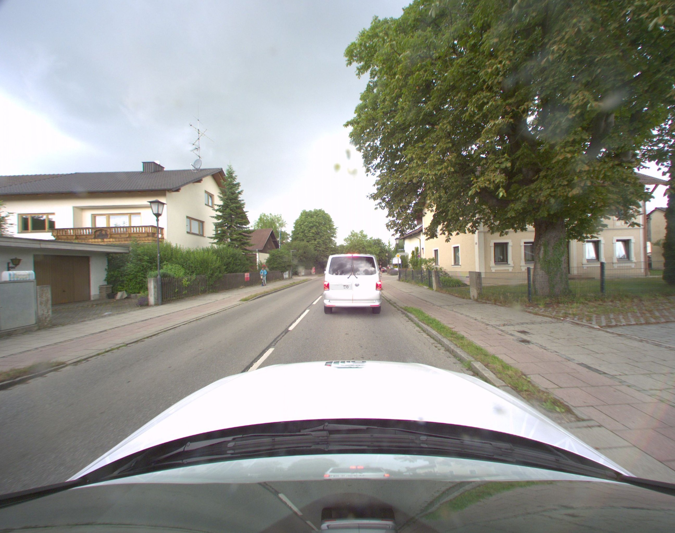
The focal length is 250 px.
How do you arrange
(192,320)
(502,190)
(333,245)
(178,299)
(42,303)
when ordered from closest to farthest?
(42,303), (502,190), (192,320), (178,299), (333,245)

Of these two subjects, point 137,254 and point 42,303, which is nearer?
point 42,303

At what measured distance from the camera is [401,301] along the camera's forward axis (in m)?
10.9

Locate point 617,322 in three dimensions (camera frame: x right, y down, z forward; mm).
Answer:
(5667, 1175, 5199)

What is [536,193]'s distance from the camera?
18.1 ft

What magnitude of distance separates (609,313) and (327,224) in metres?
52.8

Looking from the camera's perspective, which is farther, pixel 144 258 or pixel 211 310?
pixel 144 258

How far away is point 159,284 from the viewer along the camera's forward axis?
10180 mm

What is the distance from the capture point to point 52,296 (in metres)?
2.04

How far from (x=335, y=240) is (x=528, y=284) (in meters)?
53.2

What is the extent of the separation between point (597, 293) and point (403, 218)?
627 cm

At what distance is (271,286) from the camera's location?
20.3 m

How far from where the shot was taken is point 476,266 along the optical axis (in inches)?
639

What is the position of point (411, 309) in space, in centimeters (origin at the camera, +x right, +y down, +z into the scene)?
(218, 137, 791)

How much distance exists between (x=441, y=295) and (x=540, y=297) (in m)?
4.39

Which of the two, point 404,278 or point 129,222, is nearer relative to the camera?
point 129,222

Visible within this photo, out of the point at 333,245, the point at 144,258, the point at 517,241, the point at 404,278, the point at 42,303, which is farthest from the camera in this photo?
the point at 333,245

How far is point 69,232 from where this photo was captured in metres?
17.1

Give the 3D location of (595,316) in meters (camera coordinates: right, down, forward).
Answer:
(5.83, 1.17, 5.81)

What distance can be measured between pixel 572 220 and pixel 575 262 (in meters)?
12.9

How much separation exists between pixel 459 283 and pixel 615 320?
10.4 m

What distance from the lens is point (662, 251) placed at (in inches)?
410

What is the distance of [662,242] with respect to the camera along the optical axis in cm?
1046
